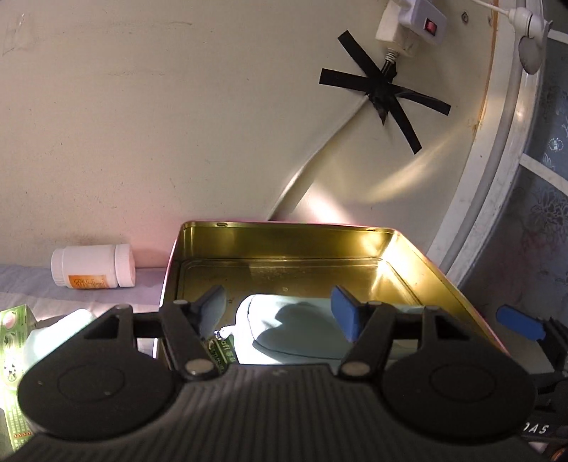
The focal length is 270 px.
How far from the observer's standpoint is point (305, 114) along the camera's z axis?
274 millimetres

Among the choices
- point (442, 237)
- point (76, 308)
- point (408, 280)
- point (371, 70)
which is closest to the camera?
point (76, 308)

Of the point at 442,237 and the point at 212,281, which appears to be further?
the point at 442,237

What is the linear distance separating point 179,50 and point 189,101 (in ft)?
0.18

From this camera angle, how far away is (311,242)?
1.147 ft

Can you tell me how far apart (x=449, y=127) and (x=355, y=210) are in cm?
21.7

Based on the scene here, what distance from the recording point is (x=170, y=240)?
1.006 feet

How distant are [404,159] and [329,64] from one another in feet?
0.60

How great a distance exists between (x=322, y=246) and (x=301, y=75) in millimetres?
219

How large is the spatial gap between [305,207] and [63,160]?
303 millimetres

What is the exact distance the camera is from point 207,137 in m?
0.26

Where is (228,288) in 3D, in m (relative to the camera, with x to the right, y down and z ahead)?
(-0.056, 0.070, 0.298)

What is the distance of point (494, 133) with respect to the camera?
12.78 inches

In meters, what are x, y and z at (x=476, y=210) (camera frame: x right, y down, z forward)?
(0.387, -0.034, 0.404)

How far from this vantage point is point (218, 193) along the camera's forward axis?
11.62 inches

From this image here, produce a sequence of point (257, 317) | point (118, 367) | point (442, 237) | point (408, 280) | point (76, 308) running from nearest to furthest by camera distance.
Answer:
point (118, 367) < point (257, 317) < point (76, 308) < point (408, 280) < point (442, 237)

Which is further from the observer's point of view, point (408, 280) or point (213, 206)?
point (408, 280)

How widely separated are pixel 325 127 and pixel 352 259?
19.5 centimetres

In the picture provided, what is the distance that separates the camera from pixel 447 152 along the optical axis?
0.37 metres

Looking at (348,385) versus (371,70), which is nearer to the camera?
(348,385)

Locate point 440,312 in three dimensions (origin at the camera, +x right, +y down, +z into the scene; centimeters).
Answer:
(6.1, 3.2, 8.2)

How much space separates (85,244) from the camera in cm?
27.0

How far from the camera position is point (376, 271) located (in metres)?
0.38
